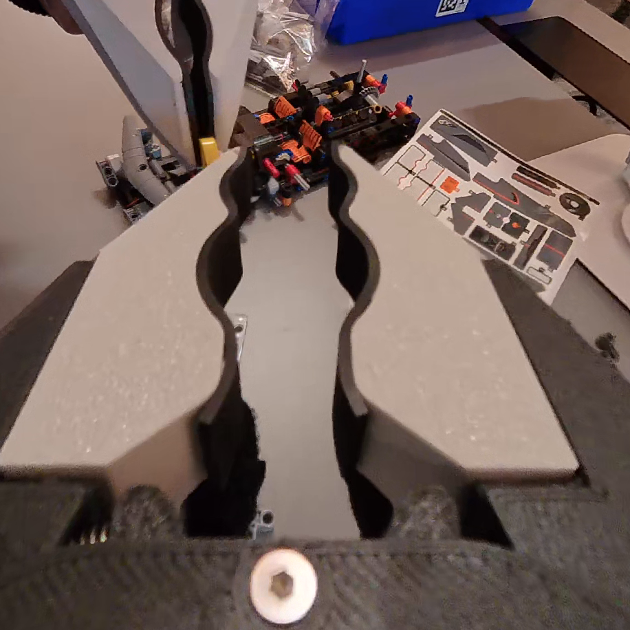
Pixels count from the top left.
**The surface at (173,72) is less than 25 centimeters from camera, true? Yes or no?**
Yes.

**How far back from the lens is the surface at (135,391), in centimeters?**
7.4 centimeters.

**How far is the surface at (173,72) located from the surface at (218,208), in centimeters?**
6.0 centimeters.

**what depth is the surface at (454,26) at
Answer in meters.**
0.573 meters.

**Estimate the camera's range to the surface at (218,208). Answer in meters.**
0.104 meters.

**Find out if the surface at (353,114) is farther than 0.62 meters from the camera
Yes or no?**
No.

